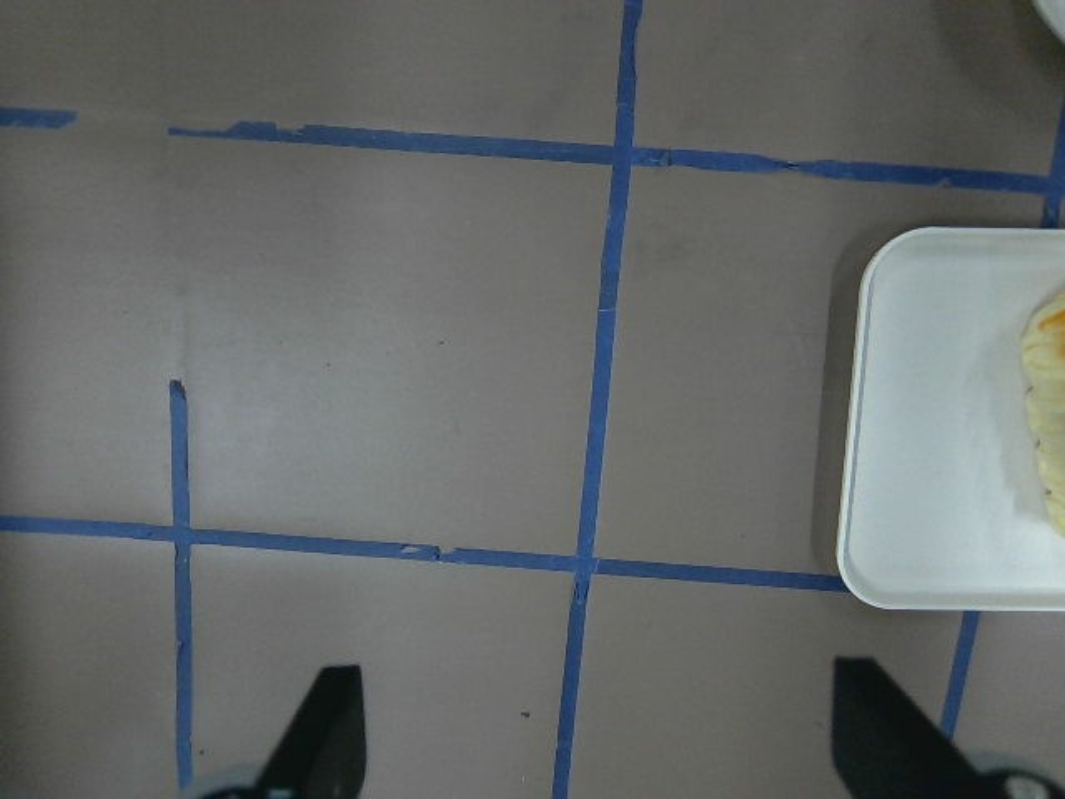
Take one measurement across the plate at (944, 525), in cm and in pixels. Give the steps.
True span ≈ 22.3 cm
Opposite edges: (951, 228), (951, 608)
Span in pixels = 608 - 228 = 380 px
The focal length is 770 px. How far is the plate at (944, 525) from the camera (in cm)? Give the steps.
Depth = focal length * true span / span in pixels = 770 * 22.3 / 380 = 45.2 cm
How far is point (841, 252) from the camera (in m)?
0.43
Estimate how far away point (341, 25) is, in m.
0.41
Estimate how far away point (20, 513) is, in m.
0.47
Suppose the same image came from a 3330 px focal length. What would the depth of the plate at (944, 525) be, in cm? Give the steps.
Depth = focal length * true span / span in pixels = 3330 * 22.3 / 380 = 195.4 cm
